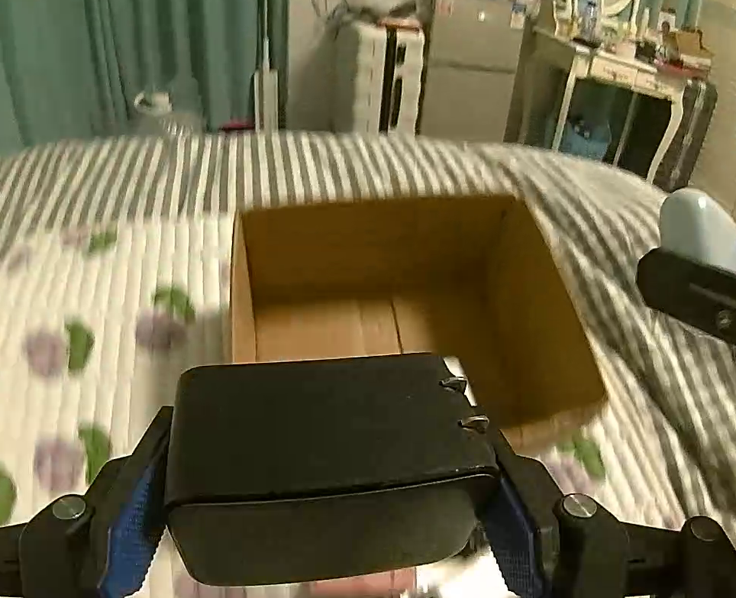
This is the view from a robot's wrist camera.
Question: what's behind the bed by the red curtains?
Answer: The curtains are teal green, not red

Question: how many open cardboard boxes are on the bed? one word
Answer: One

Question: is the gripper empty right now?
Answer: No, it's holding a black case

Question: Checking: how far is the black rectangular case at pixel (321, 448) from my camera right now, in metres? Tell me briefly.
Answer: Roughly 0.087 meters.

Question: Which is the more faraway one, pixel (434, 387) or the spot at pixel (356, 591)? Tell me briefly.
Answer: The spot at pixel (356, 591) is deeper.

